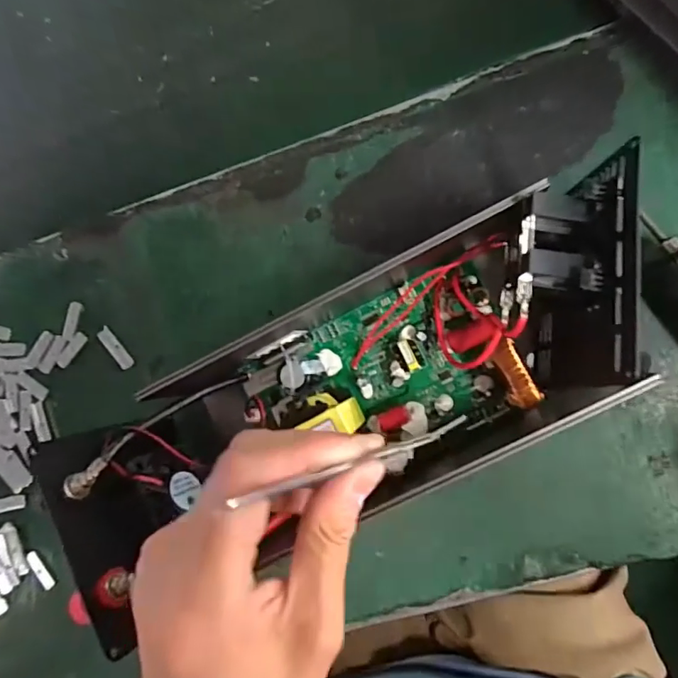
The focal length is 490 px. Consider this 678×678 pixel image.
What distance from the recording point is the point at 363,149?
0.29 meters

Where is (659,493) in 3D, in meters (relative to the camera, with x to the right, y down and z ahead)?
(0.170, 0.082, 0.255)

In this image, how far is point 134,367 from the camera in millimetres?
319

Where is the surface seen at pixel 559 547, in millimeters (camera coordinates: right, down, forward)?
(121, 114, 270)

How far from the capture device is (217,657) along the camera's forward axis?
0.491 feet

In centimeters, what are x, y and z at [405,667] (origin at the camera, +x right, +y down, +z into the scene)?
(4.9, 23.7, 36.6)

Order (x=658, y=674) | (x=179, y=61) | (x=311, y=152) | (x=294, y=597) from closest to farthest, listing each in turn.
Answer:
(x=294, y=597), (x=311, y=152), (x=179, y=61), (x=658, y=674)

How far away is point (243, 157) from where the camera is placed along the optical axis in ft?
1.02

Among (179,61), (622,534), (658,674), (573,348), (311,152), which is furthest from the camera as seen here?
(658,674)

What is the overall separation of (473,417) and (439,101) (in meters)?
0.18

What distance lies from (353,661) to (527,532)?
0.21 meters

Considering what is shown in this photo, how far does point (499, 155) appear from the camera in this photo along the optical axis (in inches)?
10.77

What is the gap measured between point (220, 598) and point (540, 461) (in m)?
0.20

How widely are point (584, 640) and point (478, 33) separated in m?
0.42

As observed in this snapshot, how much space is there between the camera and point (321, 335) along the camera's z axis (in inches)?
11.26

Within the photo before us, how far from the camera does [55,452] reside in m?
0.24

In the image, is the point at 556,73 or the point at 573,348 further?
the point at 556,73

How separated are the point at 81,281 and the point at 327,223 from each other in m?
0.16

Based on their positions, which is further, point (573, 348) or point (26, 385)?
point (26, 385)

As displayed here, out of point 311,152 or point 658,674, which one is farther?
point 658,674

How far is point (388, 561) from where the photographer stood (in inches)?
11.22

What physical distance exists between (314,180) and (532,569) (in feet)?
0.83

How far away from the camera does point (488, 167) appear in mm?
274
